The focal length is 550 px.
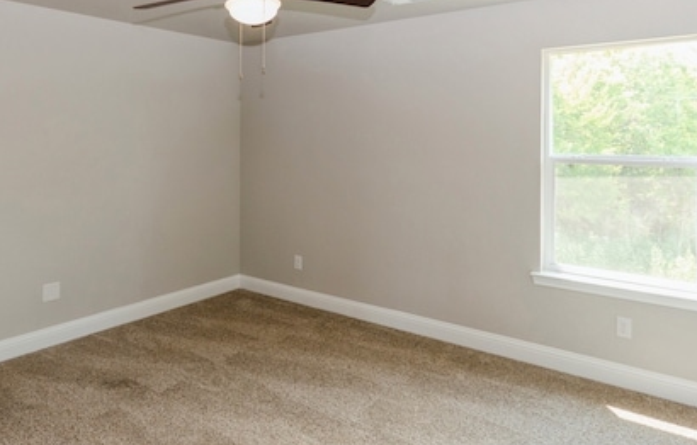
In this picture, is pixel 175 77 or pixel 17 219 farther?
pixel 175 77

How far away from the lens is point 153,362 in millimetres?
3739

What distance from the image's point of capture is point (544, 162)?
372cm

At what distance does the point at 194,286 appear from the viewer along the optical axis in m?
5.05

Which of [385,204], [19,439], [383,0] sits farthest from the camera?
[385,204]

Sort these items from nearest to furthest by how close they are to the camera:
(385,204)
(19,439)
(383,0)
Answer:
(19,439) → (383,0) → (385,204)

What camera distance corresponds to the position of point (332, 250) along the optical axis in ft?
15.9

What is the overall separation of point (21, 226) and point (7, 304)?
545 millimetres

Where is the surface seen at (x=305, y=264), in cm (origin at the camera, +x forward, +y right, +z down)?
(504, -41, 37)

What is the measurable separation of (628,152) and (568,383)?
149 centimetres

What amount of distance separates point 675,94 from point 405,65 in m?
1.81

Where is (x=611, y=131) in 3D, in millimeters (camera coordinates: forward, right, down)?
(3481, 1642, -582)

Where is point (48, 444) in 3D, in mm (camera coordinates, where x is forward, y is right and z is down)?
(2742, -1499, 1097)

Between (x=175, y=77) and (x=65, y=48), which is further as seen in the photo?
(x=175, y=77)

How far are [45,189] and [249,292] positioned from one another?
85.1 inches

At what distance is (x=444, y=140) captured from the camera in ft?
13.4

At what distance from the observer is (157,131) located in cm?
456

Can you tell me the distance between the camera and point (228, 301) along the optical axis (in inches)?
200

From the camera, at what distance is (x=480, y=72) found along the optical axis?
3.86 m

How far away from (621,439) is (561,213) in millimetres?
1396

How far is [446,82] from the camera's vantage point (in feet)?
13.2

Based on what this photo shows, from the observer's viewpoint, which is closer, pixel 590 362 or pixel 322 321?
pixel 590 362

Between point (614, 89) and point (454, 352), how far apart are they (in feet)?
6.79
